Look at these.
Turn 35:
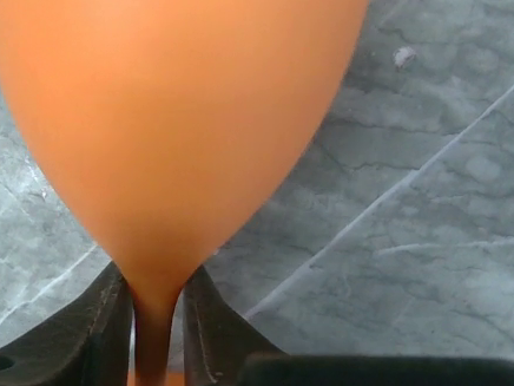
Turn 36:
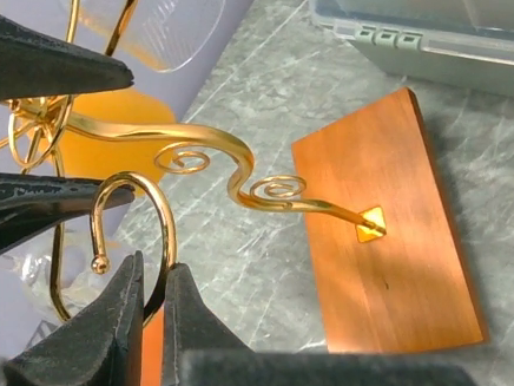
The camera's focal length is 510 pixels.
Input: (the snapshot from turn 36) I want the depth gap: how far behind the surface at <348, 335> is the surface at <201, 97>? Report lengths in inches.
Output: About 10.6 in
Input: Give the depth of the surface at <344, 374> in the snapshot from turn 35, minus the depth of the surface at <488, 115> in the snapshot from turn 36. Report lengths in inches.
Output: -17.0 in
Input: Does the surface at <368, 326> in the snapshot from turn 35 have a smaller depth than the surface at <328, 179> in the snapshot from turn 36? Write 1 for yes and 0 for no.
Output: 1
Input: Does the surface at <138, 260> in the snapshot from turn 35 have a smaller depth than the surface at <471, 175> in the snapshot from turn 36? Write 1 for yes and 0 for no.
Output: 1
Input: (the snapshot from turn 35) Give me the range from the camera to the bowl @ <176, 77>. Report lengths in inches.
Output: About 3.5 in
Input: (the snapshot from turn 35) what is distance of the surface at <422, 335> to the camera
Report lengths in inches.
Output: About 6.9 in
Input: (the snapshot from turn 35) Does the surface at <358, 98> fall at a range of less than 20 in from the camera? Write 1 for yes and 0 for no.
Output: 1
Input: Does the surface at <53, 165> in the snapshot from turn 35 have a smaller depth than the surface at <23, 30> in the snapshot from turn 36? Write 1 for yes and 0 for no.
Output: 1
